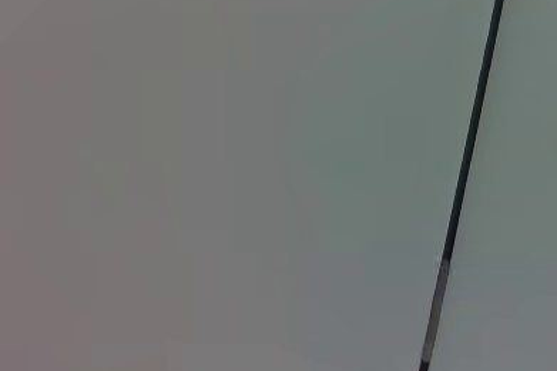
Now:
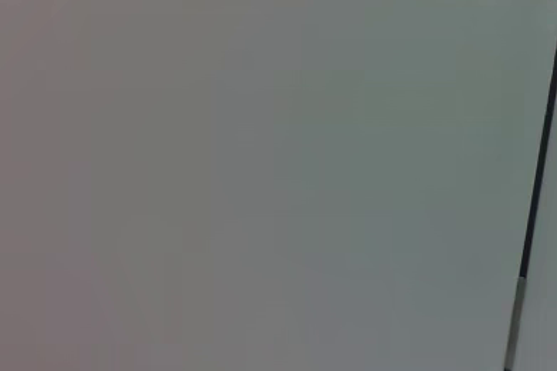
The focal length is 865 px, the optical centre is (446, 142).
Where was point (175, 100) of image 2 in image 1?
[54, 51]
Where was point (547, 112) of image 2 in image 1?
[479, 83]
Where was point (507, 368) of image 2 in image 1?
[425, 360]
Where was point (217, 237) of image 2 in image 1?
[96, 209]
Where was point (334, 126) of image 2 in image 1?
[237, 88]
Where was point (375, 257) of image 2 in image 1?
[279, 238]
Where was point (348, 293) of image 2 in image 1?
[246, 277]
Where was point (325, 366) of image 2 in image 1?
[216, 358]
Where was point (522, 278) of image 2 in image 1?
[445, 263]
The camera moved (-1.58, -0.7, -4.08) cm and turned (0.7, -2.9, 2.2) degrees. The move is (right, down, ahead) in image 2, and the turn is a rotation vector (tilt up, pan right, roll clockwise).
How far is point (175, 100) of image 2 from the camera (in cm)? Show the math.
Match in image 1: (54, 51)
Lens distortion: small
With the camera's turn undone = (54, 51) rotated by (-0.7, 2.9, -2.2) degrees = (103, 77)
Disparity in x = 103 - 175 = -72 px
Pixels from centre = 103 - 446 = -343 px
Depth = (focal length * move right - pixels from centre * move ahead) / disparity = (865 * (-1.58) - (-343) * (-4.08)) / (-72) = (-1366.7 - 1399.44) / (-72) = -2766.14 / (-72) = 38.4 cm
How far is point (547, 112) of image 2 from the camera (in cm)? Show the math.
Match in image 1: (479, 83)
Lens distortion: small
With the camera's turn undone = (479, 83) rotated by (-0.7, 2.9, -2.2) degrees = (521, 91)
Disparity in x = 521 - 547 = -26 px
Pixels from centre = 521 - 446 = 75 px
Depth = (focal length * move right - pixels from centre * move ahead) / disparity = (865 * (-1.58) - 75 * (-4.08)) / (-26) = (-1366.7 - (-306)) / (-26) = -1060.7 / (-26) = 40.8 cm
